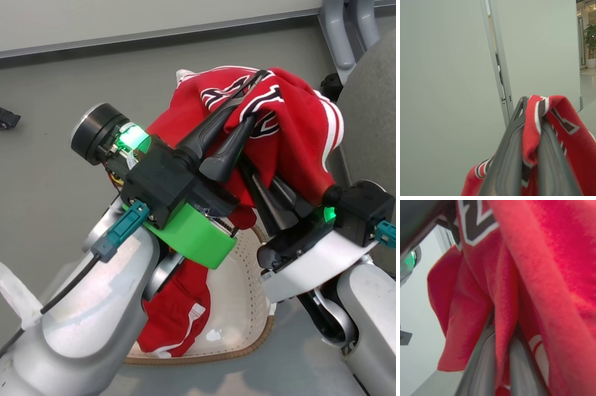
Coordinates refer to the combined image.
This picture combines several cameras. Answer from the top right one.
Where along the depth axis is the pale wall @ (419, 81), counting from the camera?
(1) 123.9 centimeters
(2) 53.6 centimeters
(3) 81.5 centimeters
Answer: 2
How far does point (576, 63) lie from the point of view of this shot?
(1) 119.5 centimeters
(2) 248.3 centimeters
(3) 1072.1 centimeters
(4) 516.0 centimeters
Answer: 1
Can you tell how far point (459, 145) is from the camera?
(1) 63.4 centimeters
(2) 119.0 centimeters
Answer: 1
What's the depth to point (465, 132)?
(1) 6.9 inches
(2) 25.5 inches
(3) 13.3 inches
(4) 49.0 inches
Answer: 2
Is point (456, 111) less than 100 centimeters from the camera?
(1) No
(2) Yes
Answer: 2
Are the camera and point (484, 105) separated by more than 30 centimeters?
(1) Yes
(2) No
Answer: 1
